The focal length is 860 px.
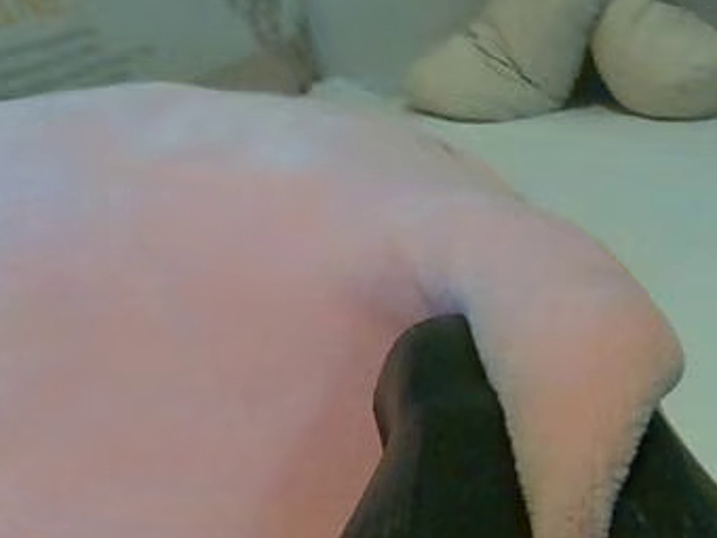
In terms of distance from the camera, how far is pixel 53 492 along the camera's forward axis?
0.365 feet

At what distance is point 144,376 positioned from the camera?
12.7 cm

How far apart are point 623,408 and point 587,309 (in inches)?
0.47

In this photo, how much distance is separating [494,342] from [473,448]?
0.047ft

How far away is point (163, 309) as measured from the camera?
0.137 meters

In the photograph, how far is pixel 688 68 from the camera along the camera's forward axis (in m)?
1.084

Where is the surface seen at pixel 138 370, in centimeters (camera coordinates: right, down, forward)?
(-3.2, 1.5, 12.8)

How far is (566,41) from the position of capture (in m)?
1.175

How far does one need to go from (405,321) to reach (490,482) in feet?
0.146

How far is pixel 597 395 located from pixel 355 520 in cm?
2.2

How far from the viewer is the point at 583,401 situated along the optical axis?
0.221 feet

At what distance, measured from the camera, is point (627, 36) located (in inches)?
44.42

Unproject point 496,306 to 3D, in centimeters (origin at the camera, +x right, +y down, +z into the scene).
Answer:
(1.3, 0.4, 8.3)

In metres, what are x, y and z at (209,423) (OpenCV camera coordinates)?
(-0.020, 0.021, 0.117)

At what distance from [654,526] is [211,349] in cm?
8.1

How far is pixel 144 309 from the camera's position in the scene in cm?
13.8

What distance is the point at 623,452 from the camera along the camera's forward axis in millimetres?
64
